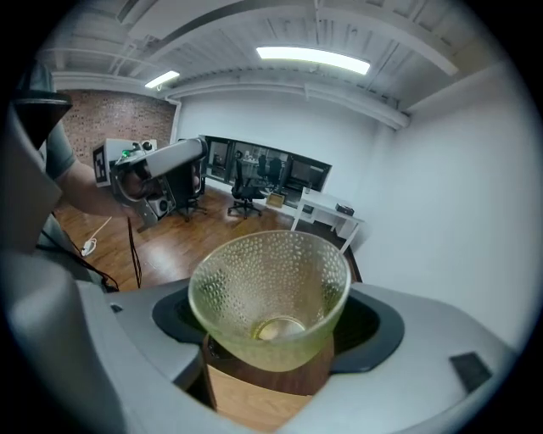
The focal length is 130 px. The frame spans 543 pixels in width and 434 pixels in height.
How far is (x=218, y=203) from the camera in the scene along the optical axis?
2.414 metres

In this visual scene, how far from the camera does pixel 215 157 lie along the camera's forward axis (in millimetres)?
3019

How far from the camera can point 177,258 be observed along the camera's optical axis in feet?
3.684

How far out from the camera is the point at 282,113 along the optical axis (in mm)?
1995

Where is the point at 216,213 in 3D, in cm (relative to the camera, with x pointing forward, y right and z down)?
(209.3, -93.2, -2.9)

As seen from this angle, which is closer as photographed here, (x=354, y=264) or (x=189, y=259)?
(x=189, y=259)

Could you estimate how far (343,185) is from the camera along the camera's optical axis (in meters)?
2.139

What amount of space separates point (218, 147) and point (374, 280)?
12.769ft

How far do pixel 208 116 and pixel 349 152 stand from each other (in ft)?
10.324

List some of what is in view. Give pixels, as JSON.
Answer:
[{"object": "yellow-green dimpled glass cup", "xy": [272, 288]}]

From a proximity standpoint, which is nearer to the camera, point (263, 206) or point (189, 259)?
point (189, 259)

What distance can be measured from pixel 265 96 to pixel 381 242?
3031 millimetres

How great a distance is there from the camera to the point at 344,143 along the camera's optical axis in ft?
6.135

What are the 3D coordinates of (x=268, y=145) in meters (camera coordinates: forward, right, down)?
(2.332, -0.059, -1.358)

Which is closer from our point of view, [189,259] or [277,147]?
[189,259]

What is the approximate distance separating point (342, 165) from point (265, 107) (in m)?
1.814

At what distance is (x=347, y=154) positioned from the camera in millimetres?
1919

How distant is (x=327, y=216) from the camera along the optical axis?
96.88 inches
